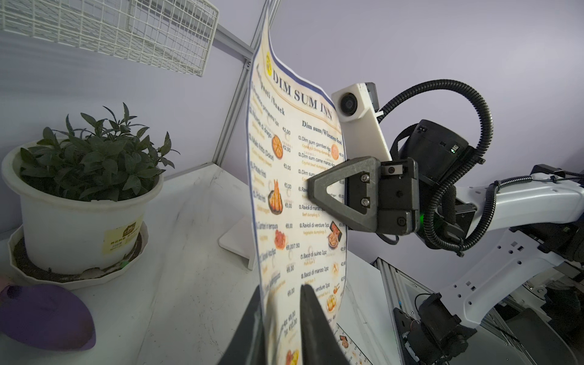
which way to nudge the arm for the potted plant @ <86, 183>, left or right left
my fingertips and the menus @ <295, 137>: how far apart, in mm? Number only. 99
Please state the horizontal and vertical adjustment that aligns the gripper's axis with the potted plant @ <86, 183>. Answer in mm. left: 257 and down: 33
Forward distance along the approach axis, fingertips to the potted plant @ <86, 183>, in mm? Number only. 169
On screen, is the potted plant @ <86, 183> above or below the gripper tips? above
